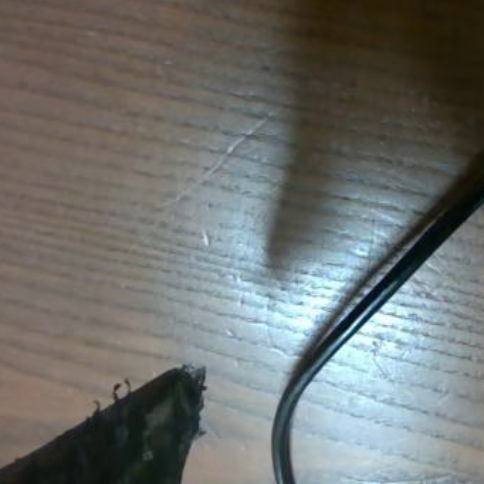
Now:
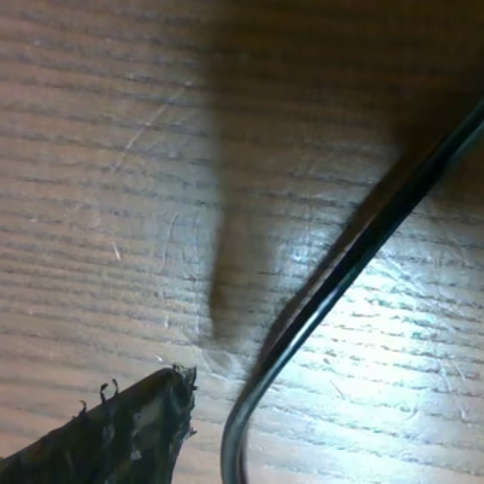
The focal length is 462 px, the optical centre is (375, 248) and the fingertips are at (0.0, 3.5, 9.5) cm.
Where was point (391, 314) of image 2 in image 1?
[434, 305]
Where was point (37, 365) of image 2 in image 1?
[121, 332]
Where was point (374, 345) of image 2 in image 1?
[417, 332]
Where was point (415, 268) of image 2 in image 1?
[459, 268]
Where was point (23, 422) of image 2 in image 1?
[101, 382]
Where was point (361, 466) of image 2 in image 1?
[393, 439]
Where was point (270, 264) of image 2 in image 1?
[336, 257]
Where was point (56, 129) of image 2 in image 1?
[171, 133]
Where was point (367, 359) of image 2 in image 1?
[409, 344]
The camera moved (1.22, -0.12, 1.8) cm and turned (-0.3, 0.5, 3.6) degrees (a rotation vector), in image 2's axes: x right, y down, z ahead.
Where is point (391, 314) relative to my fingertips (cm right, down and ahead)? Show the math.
In image 1: (434, 305)
Lens distortion: small
Without the rotation = (434, 305) rotated by (0.3, -0.5, -3.6) degrees = (433, 299)
Shift in x = 433 − 391 = 42 px
Pixels from centre = 433 − 375 = 58 px
Depth = (focal length × move right − pixels from centre × move ahead) / shift = (462 × 1.22 − 58 × 1.8) / 42 = (563.64 − 104.4) / 42 = 459.24 / 42 = 10.9 cm
Right of the camera = (x − centre x) × depth / focal length = (391 − 375) × 10.9 / 462 = 0.4 cm
Down from the camera = (y − centre y) × depth / focal length = (314 − 248) × 10.9 / 462 = 1.6 cm
Offset = (right, down, depth) − fingertips = (0.4, 1.6, 10.9) − (0.0, 3.5, 9.5) = (0.4, -1.9, 1.4) cm
Between the fingers? no
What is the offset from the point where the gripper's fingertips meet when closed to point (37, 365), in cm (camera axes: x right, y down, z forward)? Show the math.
In image 1: (121, 332)
Lens distortion: small
Without the rotation = (121, 332) rotated by (0.3, -0.5, -3.6) degrees = (122, 346)
Shift in x = 122 − 37 = 85 px
Pixels from centre = 122 − 375 = -253 px
Depth = (focal length × move right − pixels from centre × move ahead) / shift = (462 × 1.22 − (-253) × 1.8) / 85 = (563.64 − (-455.4)) / 85 = 1019.04 / 85 = 12.0 cm
Right of the camera = (x − centre x) × depth / focal length = (37 − 375) × 12.0 / 462 = -8.8 cm
Down from the camera = (y − centre y) × depth / focal length = (365 − 248) × 12.0 / 462 = 3.0 cm
Offset = (right, down, depth) − fingertips = (-8.8, 3.0, 12.0) − (0.0, 3.5, 9.5) = (-8.8, -0.5, 2.5) cm
Between the fingers? no
